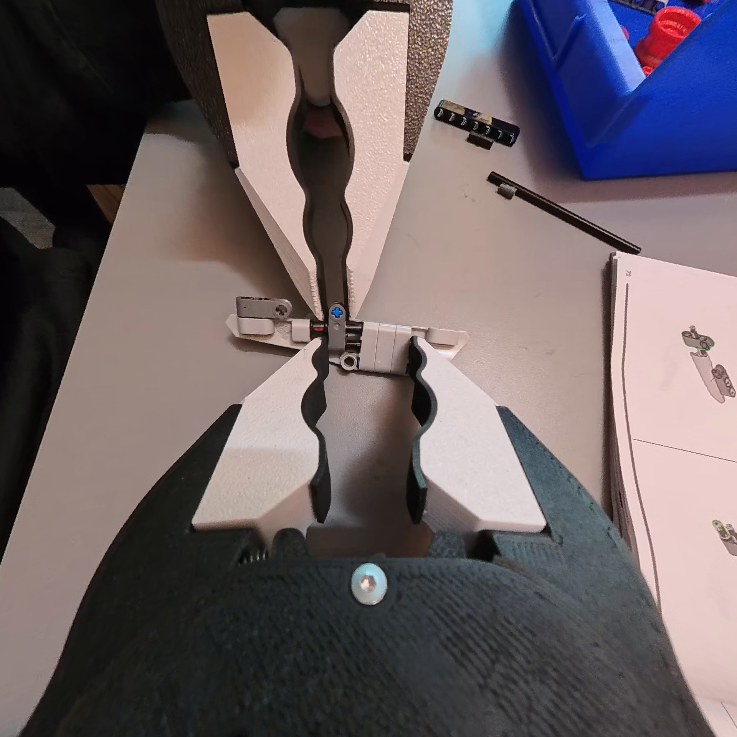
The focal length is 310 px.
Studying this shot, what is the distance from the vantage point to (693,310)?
6.49 inches

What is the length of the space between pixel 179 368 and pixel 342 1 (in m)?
0.157

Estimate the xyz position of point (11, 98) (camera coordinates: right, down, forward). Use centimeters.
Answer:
(-19.7, -14.9, 17.1)

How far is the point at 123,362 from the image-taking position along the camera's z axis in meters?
0.152

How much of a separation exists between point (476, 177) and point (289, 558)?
0.219 m

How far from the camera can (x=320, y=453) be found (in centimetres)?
7.7

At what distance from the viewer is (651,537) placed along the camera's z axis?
0.409 ft

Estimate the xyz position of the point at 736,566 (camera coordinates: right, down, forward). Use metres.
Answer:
(0.146, 0.078, 0.123)

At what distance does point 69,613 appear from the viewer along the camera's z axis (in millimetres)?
122

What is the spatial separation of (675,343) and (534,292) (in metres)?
0.074

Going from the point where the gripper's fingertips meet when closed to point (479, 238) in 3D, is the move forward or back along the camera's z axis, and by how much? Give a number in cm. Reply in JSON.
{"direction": "forward", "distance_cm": 2.6}

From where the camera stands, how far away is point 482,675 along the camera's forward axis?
0.041 meters

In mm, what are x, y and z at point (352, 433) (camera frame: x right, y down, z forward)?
(-8, 31, 146)

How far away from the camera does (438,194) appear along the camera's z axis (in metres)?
0.186

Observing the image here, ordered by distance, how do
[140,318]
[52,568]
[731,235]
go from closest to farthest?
[52,568] → [140,318] → [731,235]

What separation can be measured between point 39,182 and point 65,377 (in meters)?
0.188

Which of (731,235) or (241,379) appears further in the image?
(731,235)

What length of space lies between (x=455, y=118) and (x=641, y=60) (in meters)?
0.145

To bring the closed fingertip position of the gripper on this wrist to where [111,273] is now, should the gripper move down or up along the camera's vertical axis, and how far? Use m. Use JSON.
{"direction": "up", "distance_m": 0.037}

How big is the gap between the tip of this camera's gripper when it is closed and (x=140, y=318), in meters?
0.118

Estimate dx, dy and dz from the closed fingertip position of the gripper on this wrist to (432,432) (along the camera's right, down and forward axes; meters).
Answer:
(0.017, 0.031, -0.070)

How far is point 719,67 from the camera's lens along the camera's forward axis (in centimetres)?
13.0

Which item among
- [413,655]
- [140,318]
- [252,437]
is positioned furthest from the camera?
[140,318]

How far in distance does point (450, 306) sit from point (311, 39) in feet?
0.404

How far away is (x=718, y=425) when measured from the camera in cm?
14.7

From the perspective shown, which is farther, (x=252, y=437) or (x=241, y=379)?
(x=241, y=379)

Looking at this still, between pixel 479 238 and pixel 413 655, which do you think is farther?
pixel 479 238
